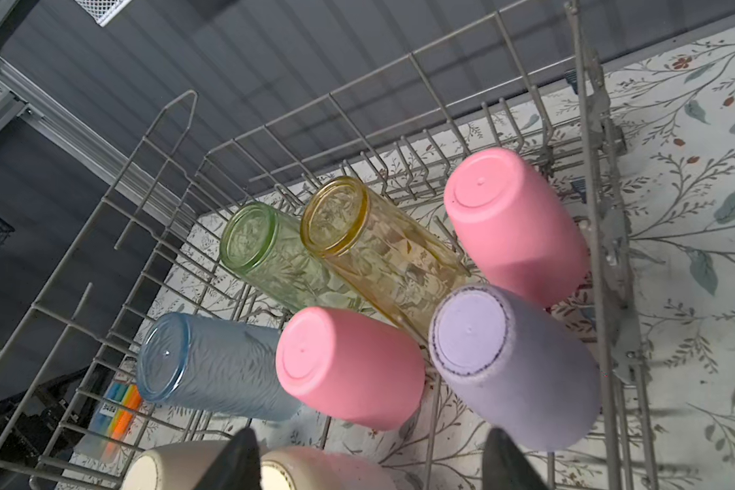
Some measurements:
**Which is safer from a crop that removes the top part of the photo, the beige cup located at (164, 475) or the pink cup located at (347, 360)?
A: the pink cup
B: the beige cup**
B

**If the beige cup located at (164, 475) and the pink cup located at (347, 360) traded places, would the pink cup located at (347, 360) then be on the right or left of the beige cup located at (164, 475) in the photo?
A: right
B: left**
B

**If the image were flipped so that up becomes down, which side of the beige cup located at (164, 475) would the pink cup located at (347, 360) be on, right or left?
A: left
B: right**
B

